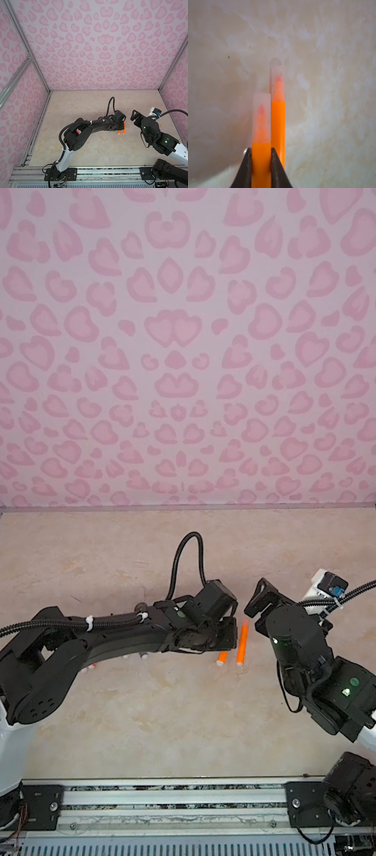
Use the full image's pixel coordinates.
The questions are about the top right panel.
Between the spot at (208,20) and the orange marker pen @ (261,162), what's the distance?
around 0.115 metres
Do you think the spot at (205,119) or the spot at (242,143) is closer to the camera?
the spot at (205,119)
I want to know how far the orange marker pen @ (261,162) is from the camera.
around 0.074 metres
Can you tell how far the spot at (208,20) is from the camera?
around 0.080 metres
What is the distance between the camera and the spot at (263,48)?
around 0.111 metres
Is the spot at (329,103) farther from the camera than the spot at (221,132), or is it the other way around?
the spot at (329,103)
Please estimate how far the spot at (329,103) lies from the spot at (221,132).
around 0.158 metres
Is the camera more than 0.05 metres away from the spot at (241,161)?
yes
